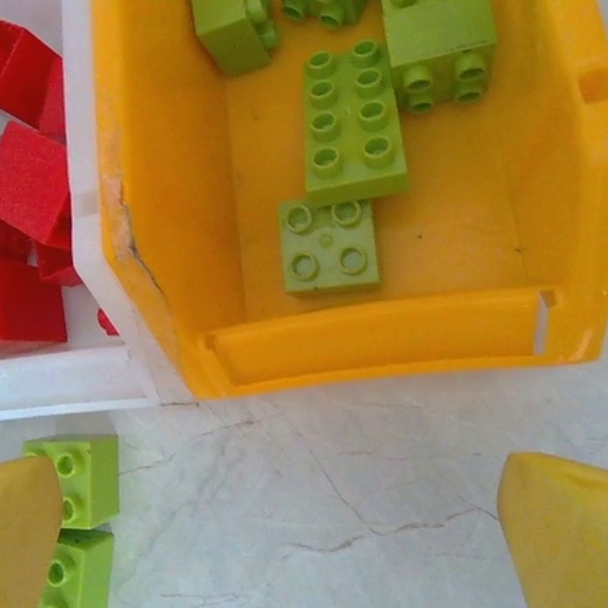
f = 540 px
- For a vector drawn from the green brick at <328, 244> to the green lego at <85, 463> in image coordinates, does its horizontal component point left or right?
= left
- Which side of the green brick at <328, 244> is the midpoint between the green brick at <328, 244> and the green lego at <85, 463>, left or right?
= left
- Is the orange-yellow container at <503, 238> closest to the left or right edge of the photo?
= right
